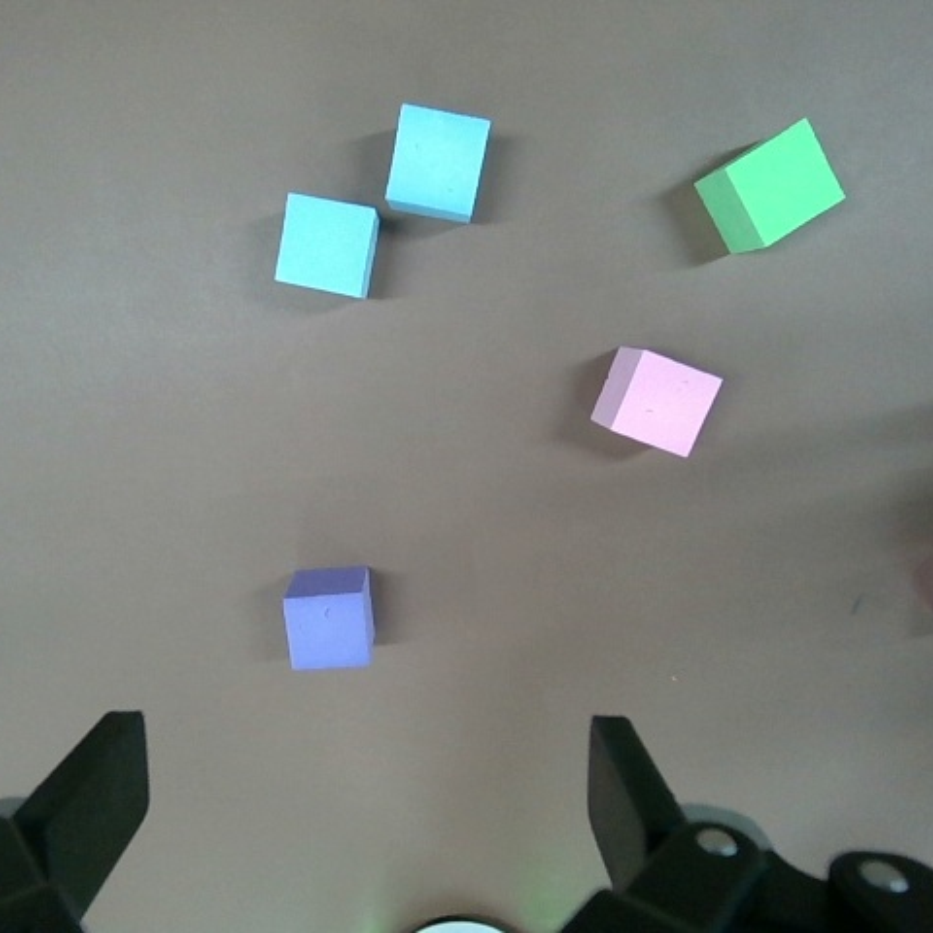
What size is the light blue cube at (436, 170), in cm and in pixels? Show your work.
Real size ≈ 6.5 cm
Opposite edges: (428, 214), (447, 113)
Apparent size = √((447 − 428)² + (214 − 113)²) = 103 px
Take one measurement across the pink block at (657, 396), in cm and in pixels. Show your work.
Real size ≈ 5.9 cm
Opposite edges: (640, 439), (672, 360)
Apparent size = √((672 − 640)² + (439 − 360)²) = 85 px
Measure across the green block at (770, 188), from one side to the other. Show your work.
Real size ≈ 5.9 cm
Opposite edges: (749, 152), (794, 229)
Apparent size = √((794 − 749)² + (229 − 152)²) = 89 px
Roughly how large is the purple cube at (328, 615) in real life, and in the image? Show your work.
Real size ≈ 7.9 cm
Opposite edges: (325, 568), (332, 667)
Apparent size = √((332 − 325)² + (667 − 568)²) = 99 px
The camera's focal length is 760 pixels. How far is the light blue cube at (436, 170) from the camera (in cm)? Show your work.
Distance from the camera = focal length × real size ÷ apparent size = 760 × 6.5 ÷ 103 = 48.0 cm
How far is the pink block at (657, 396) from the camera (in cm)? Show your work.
Distance from the camera = focal length × real size ÷ apparent size = 760 × 5.9 ÷ 85 = 52.8 cm
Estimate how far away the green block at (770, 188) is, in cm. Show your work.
Distance from the camera = focal length × real size ÷ apparent size = 760 × 5.9 ÷ 89 = 50.4 cm
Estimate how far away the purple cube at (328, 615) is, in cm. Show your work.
Distance from the camera = focal length × real size ÷ apparent size = 760 × 7.9 ÷ 99 = 60.6 cm
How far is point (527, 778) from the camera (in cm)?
65.8
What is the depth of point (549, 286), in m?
0.57
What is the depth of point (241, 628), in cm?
63.3
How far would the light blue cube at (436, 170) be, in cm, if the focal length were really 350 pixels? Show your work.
Distance from the camera = focal length × real size ÷ apparent size = 350 × 6.5 ÷ 103 = 22.1 cm
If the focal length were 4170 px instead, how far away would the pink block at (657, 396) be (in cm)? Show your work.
Distance from the camera = focal length × real size ÷ apparent size = 4170 × 5.9 ÷ 85 = 289.4 cm
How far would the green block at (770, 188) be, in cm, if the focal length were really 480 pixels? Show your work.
Distance from the camera = focal length × real size ÷ apparent size = 480 × 5.9 ÷ 89 = 31.8 cm
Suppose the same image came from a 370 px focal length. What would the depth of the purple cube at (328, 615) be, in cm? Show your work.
Distance from the camera = focal length × real size ÷ apparent size = 370 × 7.9 ÷ 99 = 29.5 cm
